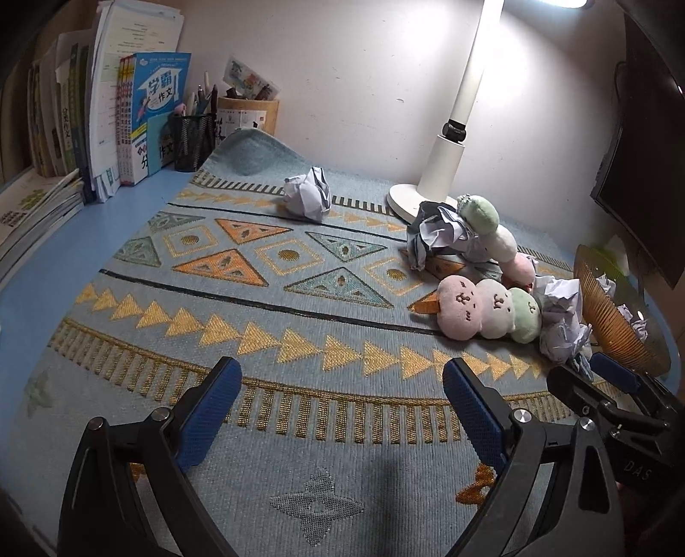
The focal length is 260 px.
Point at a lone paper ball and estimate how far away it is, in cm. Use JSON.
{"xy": [308, 195], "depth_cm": 25.1}
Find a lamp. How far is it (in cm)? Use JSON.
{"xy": [445, 168], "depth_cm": 33.0}
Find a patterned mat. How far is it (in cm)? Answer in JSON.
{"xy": [275, 300], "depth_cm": 18.5}
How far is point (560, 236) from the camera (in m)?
0.449
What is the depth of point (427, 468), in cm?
11.4
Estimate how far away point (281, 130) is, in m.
0.364
